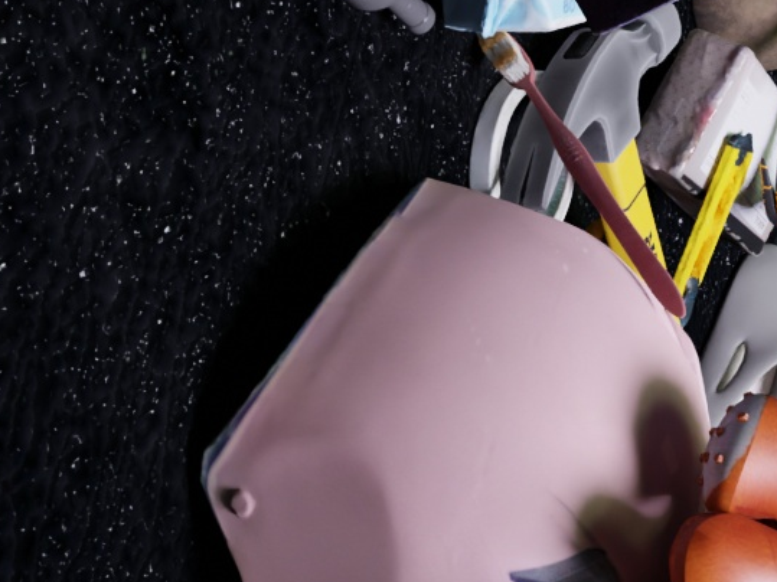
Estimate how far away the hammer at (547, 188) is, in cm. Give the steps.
Edges: (633, 21), (677, 520)
True span parallel to the image plane ≈ 27.5 cm
Span in pixels = √((677 − 633)² + (520 − 21)²) = 501 px
Focal length ≈ 1320 px
Depth = focal length × true span / span in pixels = 1320 × 27.5 / 501 = 72.5 cm
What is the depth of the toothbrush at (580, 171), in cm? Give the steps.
Edges: (492, 35), (685, 310)
True span parallel to the image plane ≈ 14.6 cm
Span in pixels = √((685 − 492)² + (310 − 35)²) = 336 px
Depth = focal length × true span / span in pixels = 1320 × 14.6 / 336 = 57.4 cm
